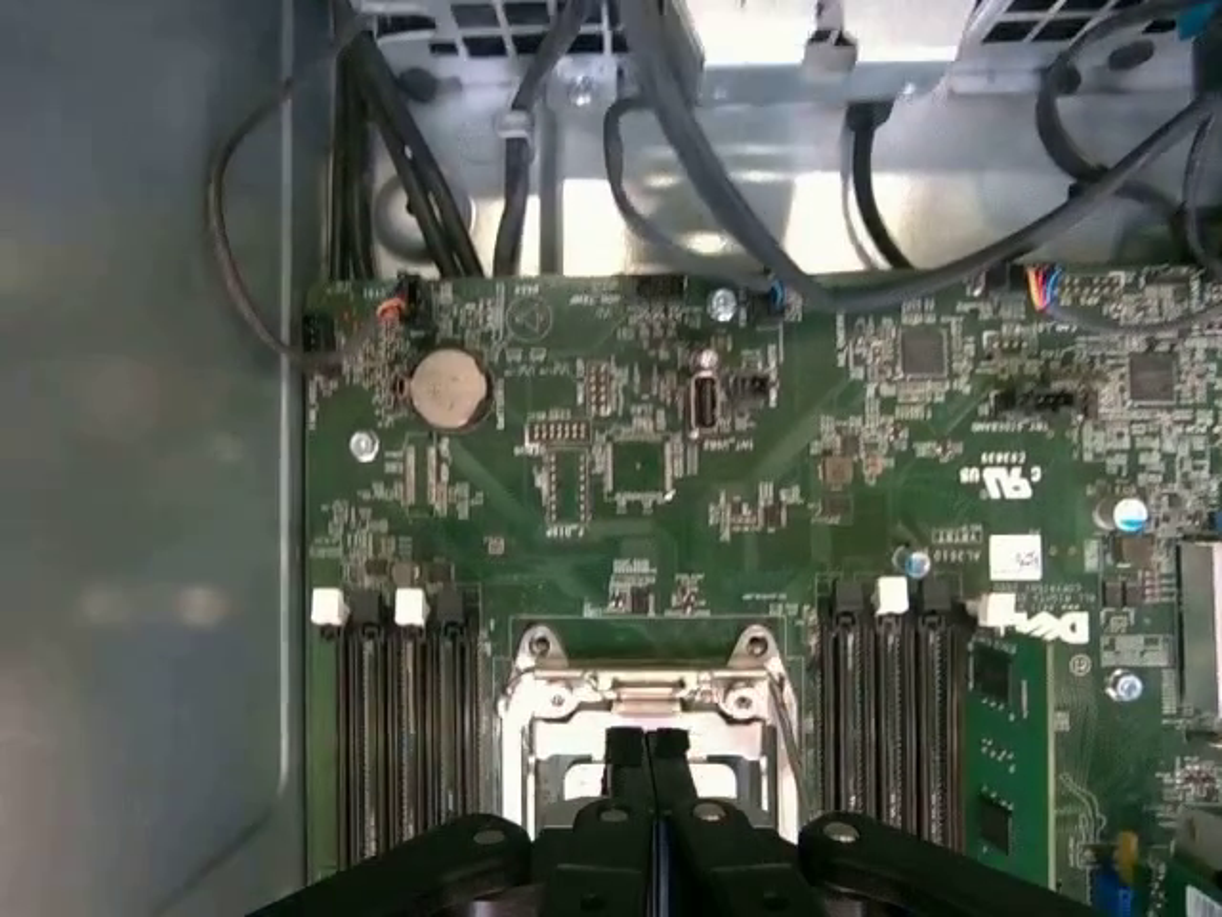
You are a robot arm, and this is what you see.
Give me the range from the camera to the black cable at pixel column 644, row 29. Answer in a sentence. The camera is 12.8 cm from the black cable at pixel column 644, row 29.
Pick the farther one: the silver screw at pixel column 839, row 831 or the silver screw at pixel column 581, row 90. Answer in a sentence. The silver screw at pixel column 581, row 90 is further.
